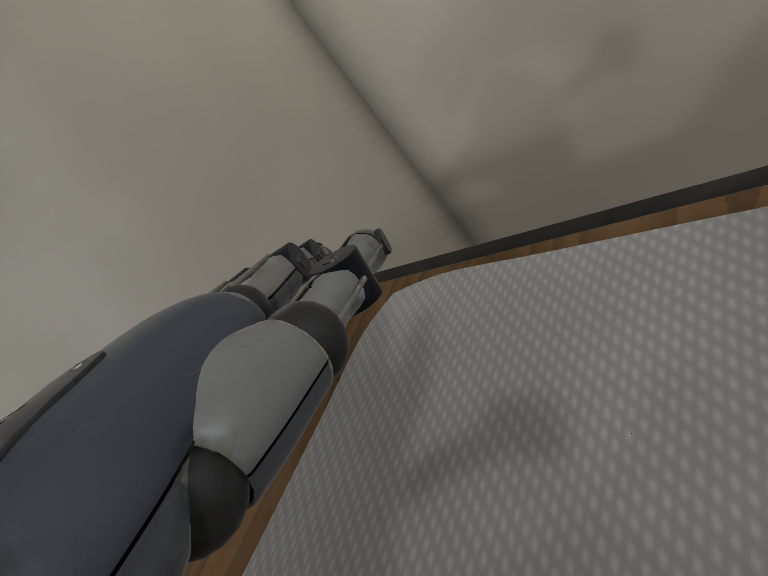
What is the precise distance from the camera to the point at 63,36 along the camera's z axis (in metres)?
0.342

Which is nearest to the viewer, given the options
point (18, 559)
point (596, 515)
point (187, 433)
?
point (18, 559)

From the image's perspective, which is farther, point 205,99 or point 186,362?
point 205,99

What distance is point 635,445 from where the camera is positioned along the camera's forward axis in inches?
7.26

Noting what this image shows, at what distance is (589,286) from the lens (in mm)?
250

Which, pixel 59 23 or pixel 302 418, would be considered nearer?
pixel 302 418

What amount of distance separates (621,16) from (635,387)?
339mm

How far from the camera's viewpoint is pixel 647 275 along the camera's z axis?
0.761 ft

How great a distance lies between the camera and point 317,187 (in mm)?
483

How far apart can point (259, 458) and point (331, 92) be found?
0.481 metres

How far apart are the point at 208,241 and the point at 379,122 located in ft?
0.856

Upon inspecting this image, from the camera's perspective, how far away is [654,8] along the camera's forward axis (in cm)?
39.4

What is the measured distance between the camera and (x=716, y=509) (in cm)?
15.6

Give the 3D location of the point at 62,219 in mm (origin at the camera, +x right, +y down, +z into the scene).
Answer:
(-202, -43, 323)

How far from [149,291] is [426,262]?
0.197 meters

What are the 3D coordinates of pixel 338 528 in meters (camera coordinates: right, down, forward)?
(-0.022, 0.115, 0.245)

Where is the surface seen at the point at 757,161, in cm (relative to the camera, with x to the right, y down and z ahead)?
(32.8, -11.1, 45.1)

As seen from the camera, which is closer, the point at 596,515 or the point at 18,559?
the point at 18,559

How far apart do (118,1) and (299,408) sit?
0.396m

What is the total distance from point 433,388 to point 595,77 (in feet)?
1.102

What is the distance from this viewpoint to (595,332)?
0.752 ft

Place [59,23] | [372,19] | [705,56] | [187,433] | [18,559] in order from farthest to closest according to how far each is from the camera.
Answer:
[372,19] → [705,56] → [59,23] → [187,433] → [18,559]

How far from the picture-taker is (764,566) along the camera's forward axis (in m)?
0.139
